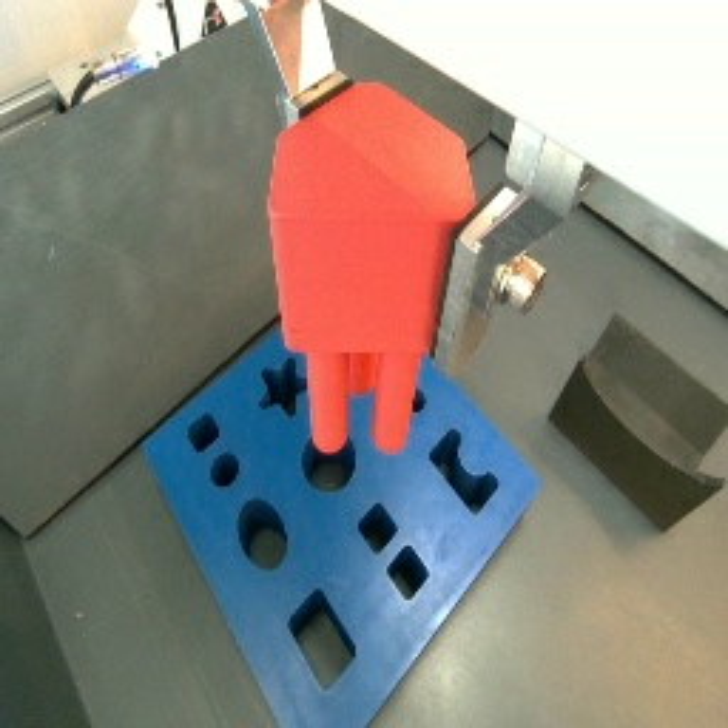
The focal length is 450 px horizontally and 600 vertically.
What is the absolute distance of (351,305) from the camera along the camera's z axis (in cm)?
13.1

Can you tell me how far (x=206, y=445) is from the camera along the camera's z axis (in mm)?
390

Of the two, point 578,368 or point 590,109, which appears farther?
point 578,368

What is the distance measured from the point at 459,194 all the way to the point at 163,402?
1.214ft

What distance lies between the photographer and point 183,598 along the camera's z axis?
1.160 feet

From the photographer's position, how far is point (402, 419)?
174mm

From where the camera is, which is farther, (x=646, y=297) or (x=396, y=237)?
(x=646, y=297)

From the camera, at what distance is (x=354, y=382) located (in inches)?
7.79

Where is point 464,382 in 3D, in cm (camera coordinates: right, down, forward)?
(11.0, 1.1, 44.6)

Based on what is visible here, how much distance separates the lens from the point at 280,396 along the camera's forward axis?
1.337ft

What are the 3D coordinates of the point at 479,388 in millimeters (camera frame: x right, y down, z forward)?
(123, 16, 444)

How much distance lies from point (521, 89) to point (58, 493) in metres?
0.42

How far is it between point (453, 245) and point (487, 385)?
347mm

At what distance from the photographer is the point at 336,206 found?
0.11 m

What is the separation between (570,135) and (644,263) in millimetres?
554

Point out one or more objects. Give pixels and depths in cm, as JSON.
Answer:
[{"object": "blue block", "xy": [342, 527], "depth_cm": 33.1}]

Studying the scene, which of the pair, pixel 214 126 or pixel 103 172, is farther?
pixel 214 126

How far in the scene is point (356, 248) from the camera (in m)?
0.12
